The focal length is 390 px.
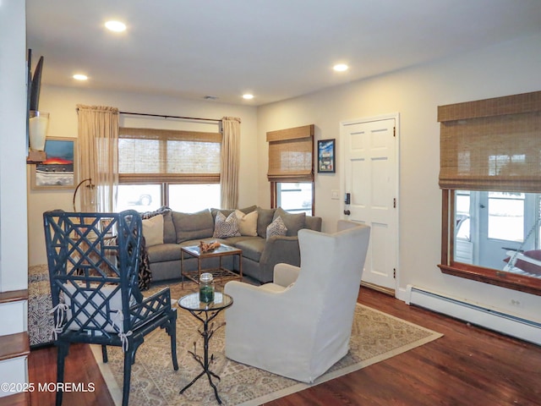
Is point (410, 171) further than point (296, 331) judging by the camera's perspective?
Yes

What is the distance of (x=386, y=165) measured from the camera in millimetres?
4570

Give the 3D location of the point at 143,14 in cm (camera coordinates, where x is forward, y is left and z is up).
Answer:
(287, 93, 137)

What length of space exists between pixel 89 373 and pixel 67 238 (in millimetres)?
1162

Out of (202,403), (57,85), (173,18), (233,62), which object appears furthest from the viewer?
(57,85)

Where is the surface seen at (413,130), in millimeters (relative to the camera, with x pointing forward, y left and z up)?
(4246, -1547, 781)

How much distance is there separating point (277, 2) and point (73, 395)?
9.47 feet

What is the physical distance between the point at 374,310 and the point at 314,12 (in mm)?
2860

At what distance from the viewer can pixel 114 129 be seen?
548 cm

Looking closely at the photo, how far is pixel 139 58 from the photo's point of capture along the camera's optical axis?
13.0ft

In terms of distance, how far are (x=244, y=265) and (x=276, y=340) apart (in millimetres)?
2586

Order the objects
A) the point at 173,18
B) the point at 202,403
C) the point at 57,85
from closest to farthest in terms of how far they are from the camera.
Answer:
1. the point at 202,403
2. the point at 173,18
3. the point at 57,85

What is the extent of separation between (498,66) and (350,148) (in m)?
1.90

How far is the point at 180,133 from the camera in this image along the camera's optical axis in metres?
6.09

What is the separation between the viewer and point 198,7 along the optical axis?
274 cm

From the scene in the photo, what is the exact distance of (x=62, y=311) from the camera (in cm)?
229

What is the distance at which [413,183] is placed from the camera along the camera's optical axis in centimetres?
426

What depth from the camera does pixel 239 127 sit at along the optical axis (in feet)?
21.6

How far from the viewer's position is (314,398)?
2441 mm

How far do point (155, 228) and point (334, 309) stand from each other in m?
3.30

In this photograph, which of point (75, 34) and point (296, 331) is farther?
point (75, 34)

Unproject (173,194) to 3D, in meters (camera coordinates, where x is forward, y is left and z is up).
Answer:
(6.16, 1.52, 0.14)

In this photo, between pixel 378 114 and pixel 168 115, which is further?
pixel 168 115
